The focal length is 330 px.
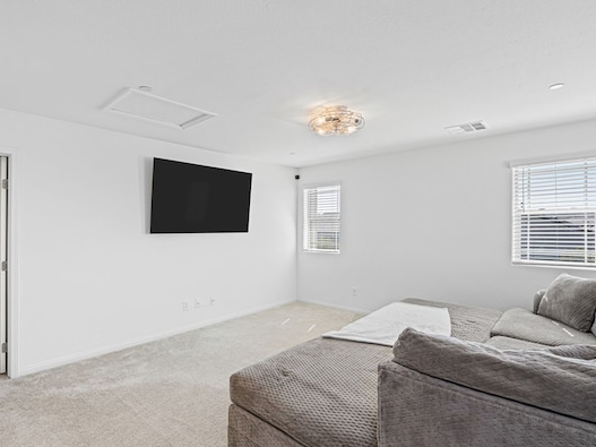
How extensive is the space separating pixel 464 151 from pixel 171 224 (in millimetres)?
3738

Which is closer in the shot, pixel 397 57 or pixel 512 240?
pixel 397 57

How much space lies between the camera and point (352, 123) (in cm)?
289

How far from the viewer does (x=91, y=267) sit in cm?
355

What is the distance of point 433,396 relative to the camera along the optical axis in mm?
1125

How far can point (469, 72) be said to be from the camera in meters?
2.22

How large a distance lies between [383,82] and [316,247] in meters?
3.63

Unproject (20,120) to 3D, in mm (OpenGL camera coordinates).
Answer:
(-2514, 935, -3131)

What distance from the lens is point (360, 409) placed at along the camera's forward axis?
1511 millimetres

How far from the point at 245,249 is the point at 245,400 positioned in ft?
11.0

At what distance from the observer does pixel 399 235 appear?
456cm

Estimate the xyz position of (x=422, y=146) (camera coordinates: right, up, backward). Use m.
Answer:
(1.66, 1.02, -4.26)

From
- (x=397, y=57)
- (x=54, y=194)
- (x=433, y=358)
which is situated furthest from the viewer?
(x=54, y=194)

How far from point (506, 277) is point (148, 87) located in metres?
4.05

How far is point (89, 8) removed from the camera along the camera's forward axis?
165 cm

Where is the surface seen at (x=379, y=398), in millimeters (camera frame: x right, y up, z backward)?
(321, -686, -1247)

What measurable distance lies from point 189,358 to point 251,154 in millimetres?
2785

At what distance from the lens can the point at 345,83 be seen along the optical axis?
2400mm

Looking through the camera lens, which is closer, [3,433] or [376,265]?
[3,433]

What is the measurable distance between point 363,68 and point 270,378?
2.03 metres

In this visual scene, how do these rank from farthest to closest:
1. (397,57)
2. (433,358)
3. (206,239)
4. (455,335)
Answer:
(206,239)
(455,335)
(397,57)
(433,358)

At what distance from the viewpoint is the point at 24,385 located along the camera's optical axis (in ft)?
9.47

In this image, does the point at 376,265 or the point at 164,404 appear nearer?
the point at 164,404
